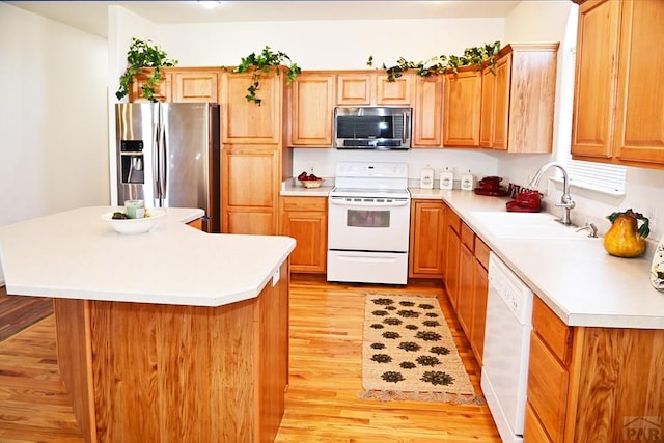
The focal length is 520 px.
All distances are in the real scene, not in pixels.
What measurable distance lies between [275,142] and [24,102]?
2.55 meters

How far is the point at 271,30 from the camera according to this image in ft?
17.7

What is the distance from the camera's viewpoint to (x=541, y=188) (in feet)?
12.6

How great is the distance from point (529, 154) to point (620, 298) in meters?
2.65

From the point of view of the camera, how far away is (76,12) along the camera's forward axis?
512 centimetres

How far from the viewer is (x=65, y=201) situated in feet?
18.9

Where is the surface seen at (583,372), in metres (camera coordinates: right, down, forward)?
(0.77, 0.46, 1.58)

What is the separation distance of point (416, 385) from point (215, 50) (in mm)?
4150

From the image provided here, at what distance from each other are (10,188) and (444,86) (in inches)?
167

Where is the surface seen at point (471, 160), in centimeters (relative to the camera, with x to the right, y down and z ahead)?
(145, -63, 535)

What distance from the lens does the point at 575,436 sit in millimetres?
1592

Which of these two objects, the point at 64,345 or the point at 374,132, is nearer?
the point at 64,345

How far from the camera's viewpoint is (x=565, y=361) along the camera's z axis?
5.28ft

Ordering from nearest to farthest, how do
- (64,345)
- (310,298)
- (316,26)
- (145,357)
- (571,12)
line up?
1. (145,357)
2. (64,345)
3. (571,12)
4. (310,298)
5. (316,26)

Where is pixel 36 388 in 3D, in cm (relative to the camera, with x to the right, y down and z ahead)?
(-162, 92, 283)

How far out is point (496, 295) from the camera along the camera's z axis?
2.45 metres

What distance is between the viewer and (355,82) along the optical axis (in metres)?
4.97

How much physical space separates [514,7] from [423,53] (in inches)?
36.5

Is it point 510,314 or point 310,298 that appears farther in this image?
point 310,298

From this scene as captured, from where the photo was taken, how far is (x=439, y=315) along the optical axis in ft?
13.2

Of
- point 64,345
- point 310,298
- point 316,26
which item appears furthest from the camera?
point 316,26

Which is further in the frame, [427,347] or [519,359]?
[427,347]

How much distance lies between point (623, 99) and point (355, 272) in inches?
123
